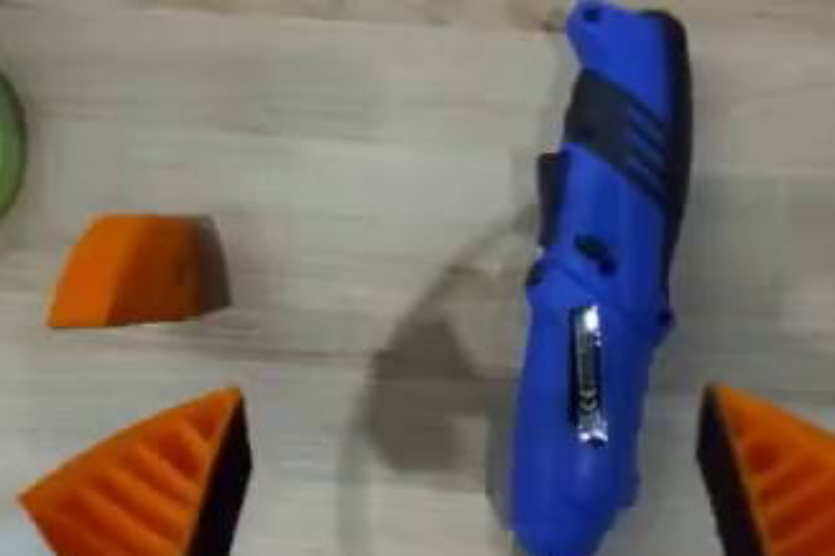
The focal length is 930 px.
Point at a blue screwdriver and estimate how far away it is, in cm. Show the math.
Position in the image: (611, 177)
Opposite edges: (529, 306), (672, 319)
Apparent span = √((672 − 529)² + (319 − 306)²) = 144 px
True span ≈ 5.2 cm
Distance from the camera = focal length × true span / apparent span = 930 × 5.2 / 144 = 33.6 cm
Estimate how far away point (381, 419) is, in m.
0.376
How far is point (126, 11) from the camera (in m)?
0.369
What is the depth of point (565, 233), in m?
0.331
